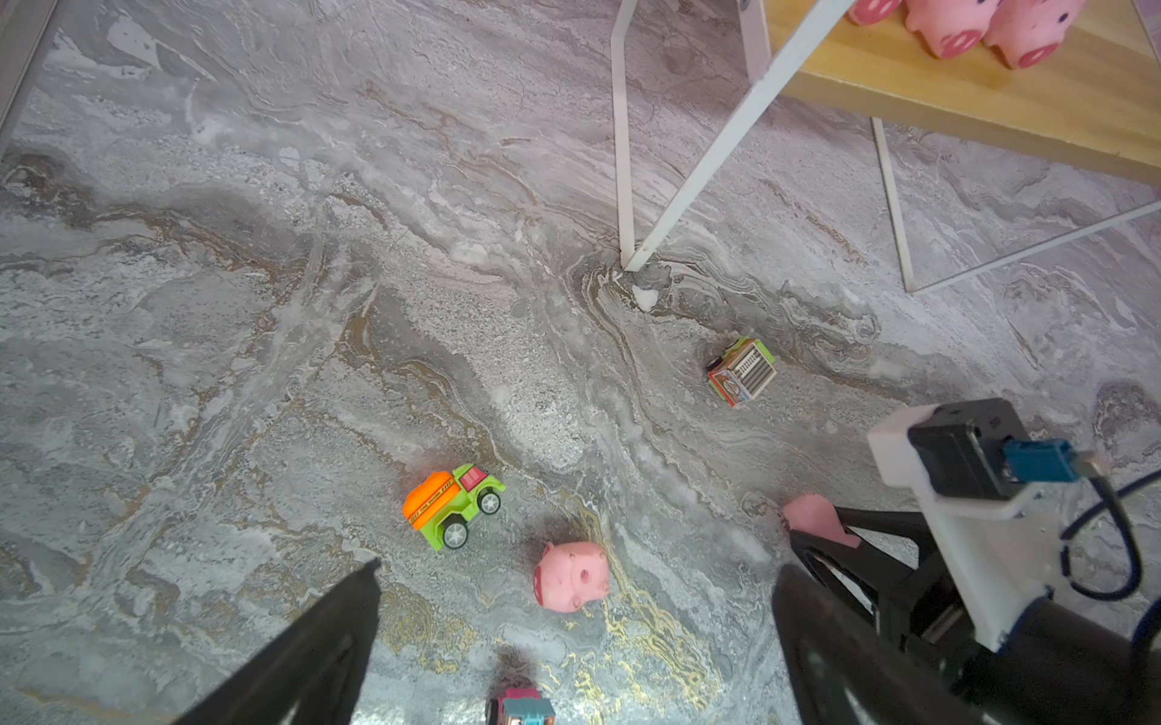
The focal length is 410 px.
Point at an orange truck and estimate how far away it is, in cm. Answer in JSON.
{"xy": [449, 499], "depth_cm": 21.8}
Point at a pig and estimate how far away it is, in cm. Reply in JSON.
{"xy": [570, 577], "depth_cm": 22.0}
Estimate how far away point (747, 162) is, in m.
0.363
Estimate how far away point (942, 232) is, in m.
0.411
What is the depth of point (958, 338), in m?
0.383
